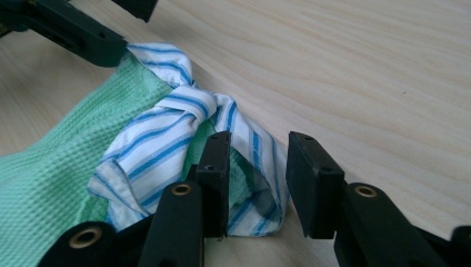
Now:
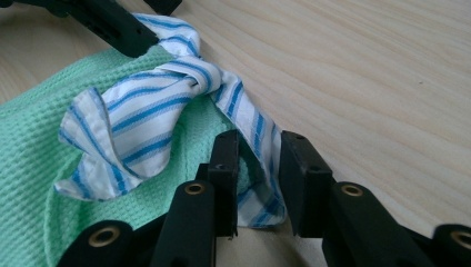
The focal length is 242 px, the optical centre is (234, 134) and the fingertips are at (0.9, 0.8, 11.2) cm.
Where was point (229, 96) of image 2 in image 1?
[225, 119]
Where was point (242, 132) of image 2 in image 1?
[240, 153]
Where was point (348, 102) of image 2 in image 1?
[336, 116]
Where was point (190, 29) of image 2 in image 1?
[181, 54]
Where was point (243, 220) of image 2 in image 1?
[245, 230]
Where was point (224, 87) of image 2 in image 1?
[221, 109]
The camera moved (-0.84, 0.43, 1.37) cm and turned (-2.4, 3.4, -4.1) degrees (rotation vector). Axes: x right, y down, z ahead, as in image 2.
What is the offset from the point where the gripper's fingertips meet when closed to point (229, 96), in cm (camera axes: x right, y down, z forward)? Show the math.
Match in image 1: (225, 119)
Lens distortion: small
With the camera's turn undone = (225, 119) rotated by (2.4, -3.4, 4.1) degrees = (212, 108)
Disparity in x = 212 − 229 = -17 px
Pixels from centre = 212 − 234 = -22 px
Depth = (focal length × move right − pixels from centre × move ahead) ÷ disparity = (242 × (-0.84) − (-22) × 1.37) ÷ (-17) = (-203.28 − (-30.14)) ÷ (-17) = -173.14 ÷ (-17) = 10.2 cm
Right of the camera = (x − centre x) × depth ÷ focal length = (229 − 234) × 10.2 ÷ 242 = -0.2 cm
Down from the camera = (y − centre y) × depth ÷ focal length = (96 − 134) × 10.2 ÷ 242 = -1.6 cm
From the fingertips = (right, down, depth) − fingertips = (-0.2, -1.6, 10.2) − (0.9, 0.8, 11.2) = (-1.1, -2.4, -1.0) cm
Would closing now pinch that exact spot? no
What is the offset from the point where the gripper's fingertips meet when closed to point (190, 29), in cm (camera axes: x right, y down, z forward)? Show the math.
Match in image 1: (181, 54)
Lens distortion: too large to triangulate
Depth by eye ≈ 13.8 cm
Right of the camera = (x − centre x) × depth ÷ focal length = (190 − 234) × 13.8 ÷ 242 = -2.5 cm
Down from the camera = (y − centre y) × depth ÷ focal length = (29 − 134) × 13.8 ÷ 242 = -6.0 cm
From the fingertips = (right, down, depth) − fingertips = (-2.5, -6.0, 13.8) − (0.9, 0.8, 11.2) = (-3.4, -6.8, 2.6) cm
Would closing now pinch that exact spot? no
